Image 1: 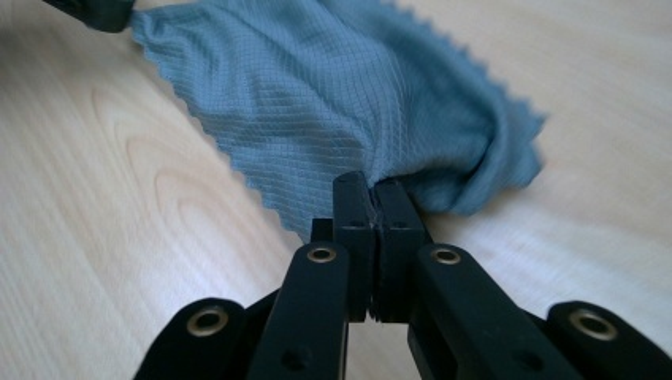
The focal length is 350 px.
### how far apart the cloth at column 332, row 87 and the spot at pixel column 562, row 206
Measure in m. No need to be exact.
0.11

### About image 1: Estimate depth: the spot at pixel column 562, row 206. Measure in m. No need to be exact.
0.14

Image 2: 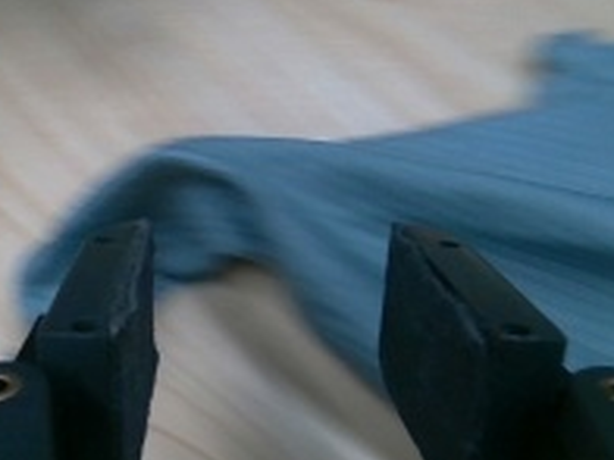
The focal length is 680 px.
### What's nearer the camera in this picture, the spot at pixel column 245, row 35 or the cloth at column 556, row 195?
cloth at column 556, row 195

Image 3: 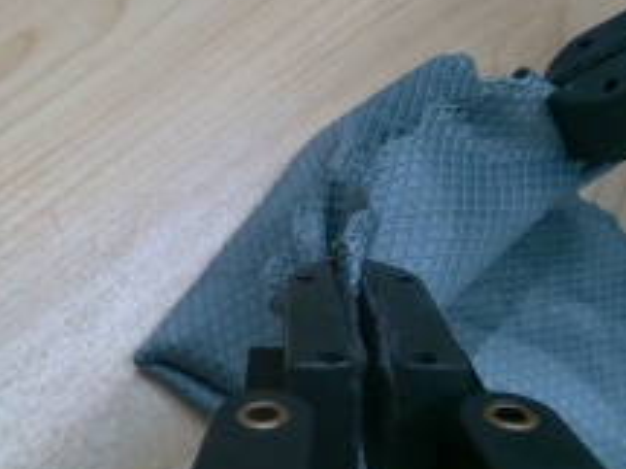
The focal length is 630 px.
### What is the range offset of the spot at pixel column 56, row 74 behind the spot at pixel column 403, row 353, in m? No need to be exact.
0.09

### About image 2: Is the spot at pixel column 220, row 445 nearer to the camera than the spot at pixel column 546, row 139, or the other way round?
spot at pixel column 220, row 445

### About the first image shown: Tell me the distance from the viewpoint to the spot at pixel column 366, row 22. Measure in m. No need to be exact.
0.17

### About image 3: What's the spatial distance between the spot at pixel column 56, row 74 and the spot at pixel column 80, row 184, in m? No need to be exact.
0.04

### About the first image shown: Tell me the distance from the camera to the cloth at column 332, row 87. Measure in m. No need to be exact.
0.15

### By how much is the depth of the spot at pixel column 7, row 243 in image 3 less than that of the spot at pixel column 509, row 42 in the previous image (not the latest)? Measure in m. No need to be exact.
0.05

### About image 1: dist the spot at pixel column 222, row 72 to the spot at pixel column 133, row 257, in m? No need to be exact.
0.10

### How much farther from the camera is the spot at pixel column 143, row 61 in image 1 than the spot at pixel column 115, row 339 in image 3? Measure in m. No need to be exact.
0.07

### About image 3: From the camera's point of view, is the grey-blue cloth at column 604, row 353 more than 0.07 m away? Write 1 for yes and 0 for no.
1

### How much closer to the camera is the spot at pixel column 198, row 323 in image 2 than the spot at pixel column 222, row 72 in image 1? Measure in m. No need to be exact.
0.03

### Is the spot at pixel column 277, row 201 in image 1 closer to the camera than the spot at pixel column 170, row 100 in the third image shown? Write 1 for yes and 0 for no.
1

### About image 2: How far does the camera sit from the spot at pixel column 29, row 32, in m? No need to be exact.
0.20

